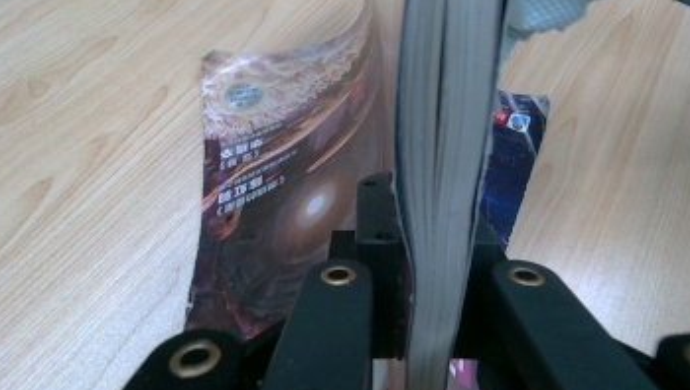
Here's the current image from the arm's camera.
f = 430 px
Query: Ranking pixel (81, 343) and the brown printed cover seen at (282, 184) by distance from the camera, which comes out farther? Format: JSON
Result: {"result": "brown printed cover seen at (282, 184)"}
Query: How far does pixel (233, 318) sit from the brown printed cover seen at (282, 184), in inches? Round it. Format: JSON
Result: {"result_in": 3}
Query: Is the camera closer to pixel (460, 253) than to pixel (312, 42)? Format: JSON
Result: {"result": true}
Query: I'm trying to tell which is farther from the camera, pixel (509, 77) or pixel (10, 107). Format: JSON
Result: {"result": "pixel (509, 77)"}
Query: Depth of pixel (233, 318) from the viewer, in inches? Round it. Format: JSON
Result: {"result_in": 8}
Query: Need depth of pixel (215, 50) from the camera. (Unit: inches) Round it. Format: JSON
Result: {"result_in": 11}
